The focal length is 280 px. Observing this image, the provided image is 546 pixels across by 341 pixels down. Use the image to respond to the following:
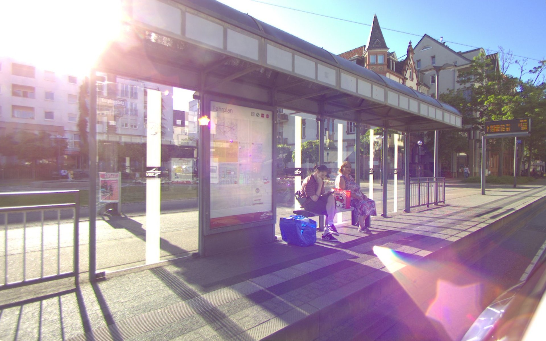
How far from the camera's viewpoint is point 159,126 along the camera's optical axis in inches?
140

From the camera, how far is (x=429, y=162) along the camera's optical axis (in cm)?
4046

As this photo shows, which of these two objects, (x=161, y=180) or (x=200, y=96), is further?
(x=200, y=96)

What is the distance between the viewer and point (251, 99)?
4.45 meters

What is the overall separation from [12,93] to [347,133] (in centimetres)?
4641

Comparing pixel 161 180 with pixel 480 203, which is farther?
pixel 480 203

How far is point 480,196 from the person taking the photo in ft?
38.2

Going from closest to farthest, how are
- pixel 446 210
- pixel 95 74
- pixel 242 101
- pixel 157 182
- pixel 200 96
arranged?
pixel 95 74 < pixel 157 182 < pixel 200 96 < pixel 242 101 < pixel 446 210

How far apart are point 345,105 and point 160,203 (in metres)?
4.28

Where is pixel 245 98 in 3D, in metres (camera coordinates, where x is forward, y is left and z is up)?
(4.41, 0.37, 1.03)

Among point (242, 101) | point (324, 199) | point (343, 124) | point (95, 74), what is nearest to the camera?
point (95, 74)

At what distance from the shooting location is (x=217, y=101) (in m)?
3.99

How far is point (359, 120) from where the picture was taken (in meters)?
6.41

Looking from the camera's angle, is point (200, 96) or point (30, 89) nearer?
point (200, 96)

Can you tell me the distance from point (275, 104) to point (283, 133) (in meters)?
43.0

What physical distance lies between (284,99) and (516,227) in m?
6.55

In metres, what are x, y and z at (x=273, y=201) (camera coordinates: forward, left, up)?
(4.68, -0.07, -0.55)

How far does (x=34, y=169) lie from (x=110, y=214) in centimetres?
2412

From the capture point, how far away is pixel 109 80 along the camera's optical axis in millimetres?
3161

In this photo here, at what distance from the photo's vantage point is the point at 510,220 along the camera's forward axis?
7137 millimetres

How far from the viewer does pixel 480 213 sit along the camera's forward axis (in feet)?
23.5

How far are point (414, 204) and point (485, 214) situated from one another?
2473mm

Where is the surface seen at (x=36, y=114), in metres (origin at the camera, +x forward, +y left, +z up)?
(40.21, 33.22, 7.21)
